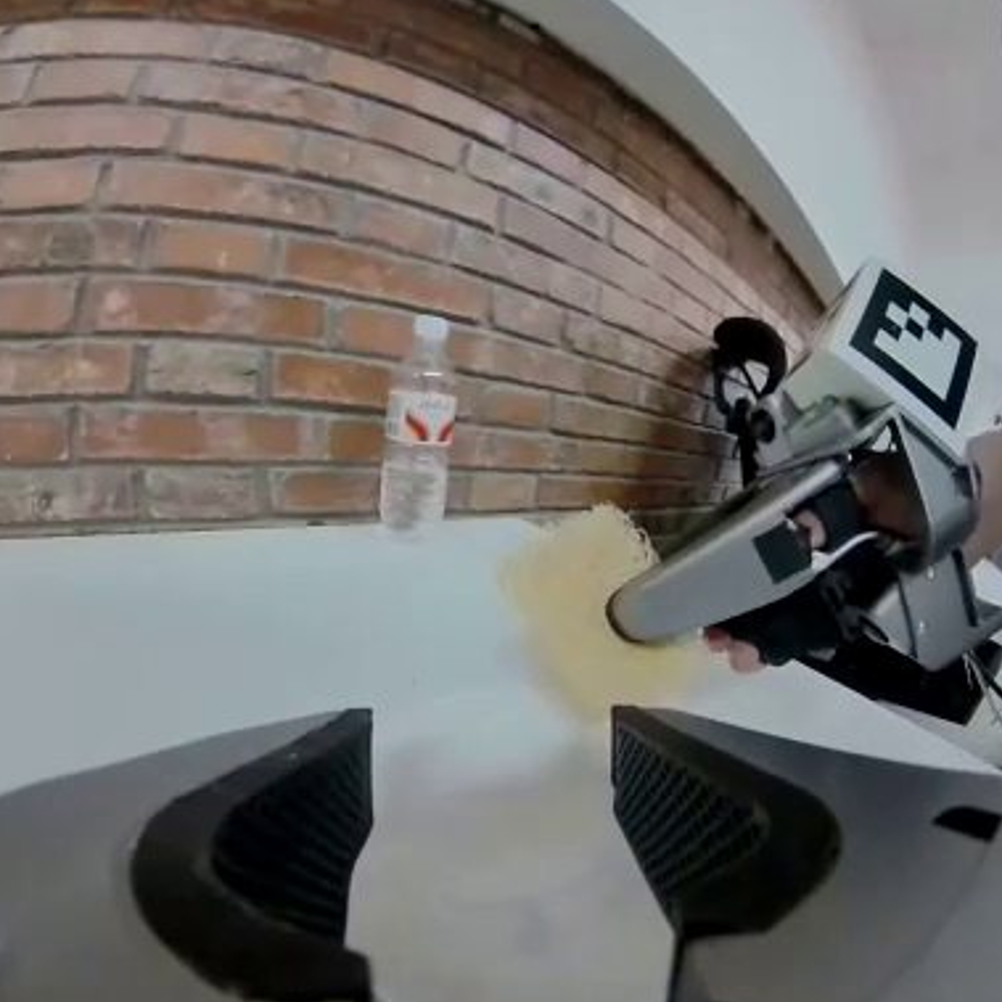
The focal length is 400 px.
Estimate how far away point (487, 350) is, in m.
0.47
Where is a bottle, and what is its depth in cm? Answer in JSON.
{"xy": [424, 392], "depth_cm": 36.2}
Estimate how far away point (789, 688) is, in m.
0.23
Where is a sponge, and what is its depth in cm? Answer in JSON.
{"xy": [564, 580], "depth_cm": 16.2}
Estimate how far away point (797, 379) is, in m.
0.15
